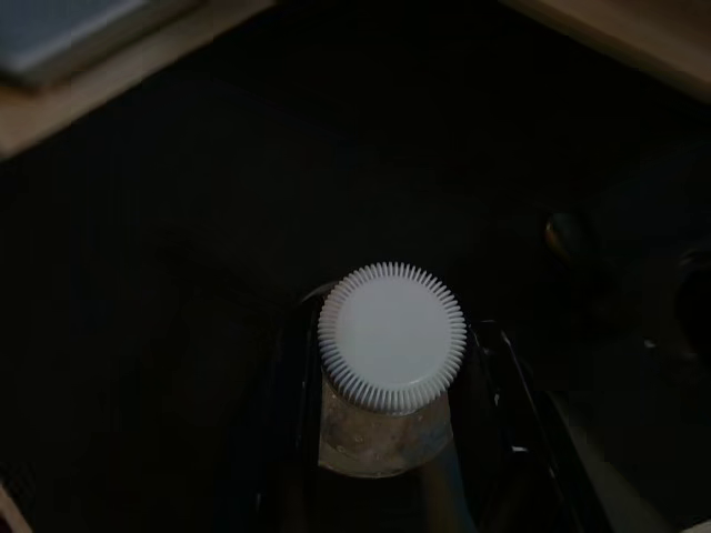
What's the camera depth reading for the white-capped bottle @ x=390, y=366 in cm? Round it. Answer: 8 centimetres
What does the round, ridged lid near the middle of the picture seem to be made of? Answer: White plastic
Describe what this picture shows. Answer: In a very dark scene, a clear container with a round white ridged cap is seen from above, with dark gripper-like parts on either side and light brown edges in the upper corners.
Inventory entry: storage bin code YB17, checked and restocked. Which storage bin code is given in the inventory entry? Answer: The storage bin code is YB17.
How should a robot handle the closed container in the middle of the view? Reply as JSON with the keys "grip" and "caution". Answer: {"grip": "hold it gently but firmly by its sides", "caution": "keep it upright and avoid squeezing too hard"}
